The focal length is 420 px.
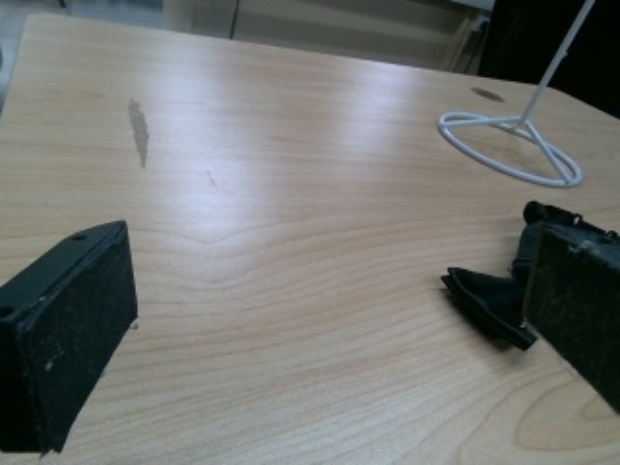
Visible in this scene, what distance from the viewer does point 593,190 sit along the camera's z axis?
38.1 centimetres

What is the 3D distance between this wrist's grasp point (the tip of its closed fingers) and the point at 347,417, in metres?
0.059

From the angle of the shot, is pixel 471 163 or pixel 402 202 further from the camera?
pixel 471 163

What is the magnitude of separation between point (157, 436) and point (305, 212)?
13.8cm

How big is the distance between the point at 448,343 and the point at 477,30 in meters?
1.815

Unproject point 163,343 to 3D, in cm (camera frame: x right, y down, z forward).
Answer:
(-5.0, 3.8, 14.1)

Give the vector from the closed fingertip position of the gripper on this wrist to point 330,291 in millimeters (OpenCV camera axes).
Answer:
(5, 18, 71)

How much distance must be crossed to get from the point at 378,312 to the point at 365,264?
0.031m

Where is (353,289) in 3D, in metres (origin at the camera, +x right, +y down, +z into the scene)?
(0.019, 0.026, 0.189)

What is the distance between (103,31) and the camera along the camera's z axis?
0.383 metres

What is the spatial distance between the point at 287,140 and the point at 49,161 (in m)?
0.150

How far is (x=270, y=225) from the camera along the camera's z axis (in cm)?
21.0

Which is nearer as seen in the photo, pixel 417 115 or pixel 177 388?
pixel 177 388

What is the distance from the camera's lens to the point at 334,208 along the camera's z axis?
0.786ft

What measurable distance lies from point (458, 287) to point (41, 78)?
0.292 m

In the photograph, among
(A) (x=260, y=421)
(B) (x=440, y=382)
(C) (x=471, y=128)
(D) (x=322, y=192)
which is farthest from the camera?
(C) (x=471, y=128)

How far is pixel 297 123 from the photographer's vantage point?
327mm

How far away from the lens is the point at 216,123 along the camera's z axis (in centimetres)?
28.8

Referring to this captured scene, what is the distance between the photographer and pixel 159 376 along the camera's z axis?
0.431ft

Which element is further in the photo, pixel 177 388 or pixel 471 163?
pixel 471 163

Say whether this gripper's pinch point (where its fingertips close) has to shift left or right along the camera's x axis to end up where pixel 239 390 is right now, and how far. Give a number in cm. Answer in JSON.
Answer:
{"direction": "left", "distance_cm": 2.6}

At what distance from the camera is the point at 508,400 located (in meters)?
0.163

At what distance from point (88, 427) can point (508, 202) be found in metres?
0.295

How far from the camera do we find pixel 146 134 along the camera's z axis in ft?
0.819

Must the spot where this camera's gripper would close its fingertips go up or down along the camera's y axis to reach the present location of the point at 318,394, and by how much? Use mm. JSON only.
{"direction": "down", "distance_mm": 47}

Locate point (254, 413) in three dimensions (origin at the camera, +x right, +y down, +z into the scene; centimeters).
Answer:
(-1.7, 5.7, 13.1)

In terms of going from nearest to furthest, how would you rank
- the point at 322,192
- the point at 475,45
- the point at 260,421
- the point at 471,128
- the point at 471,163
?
the point at 260,421
the point at 322,192
the point at 471,163
the point at 471,128
the point at 475,45
